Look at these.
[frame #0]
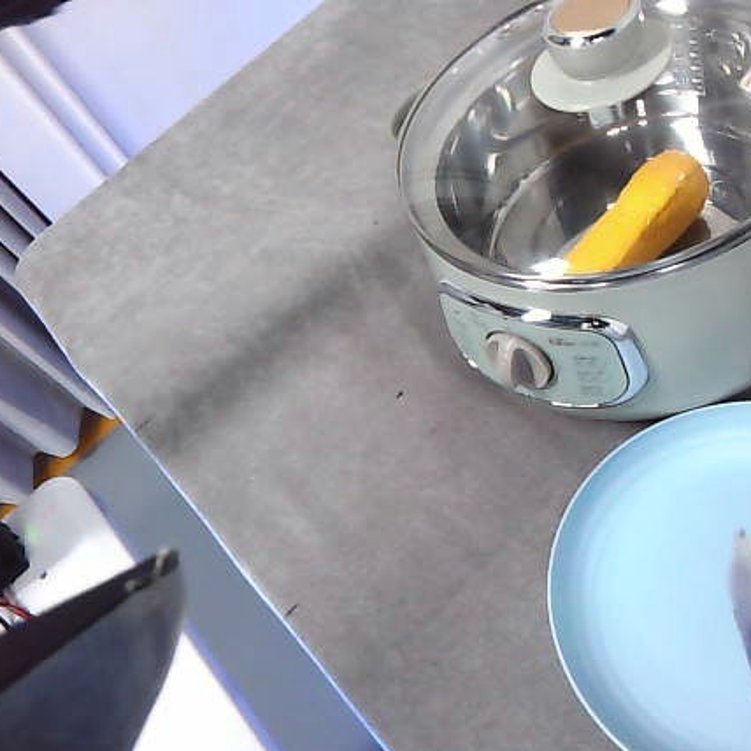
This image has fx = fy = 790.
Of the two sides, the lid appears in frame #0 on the right.
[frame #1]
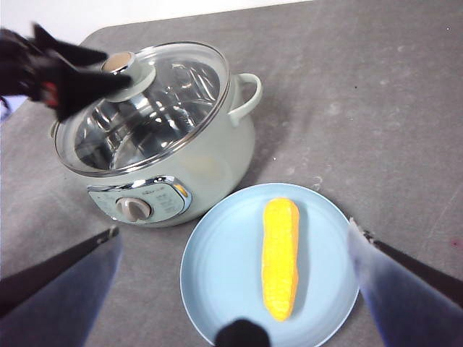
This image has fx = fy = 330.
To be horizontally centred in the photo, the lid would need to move right.
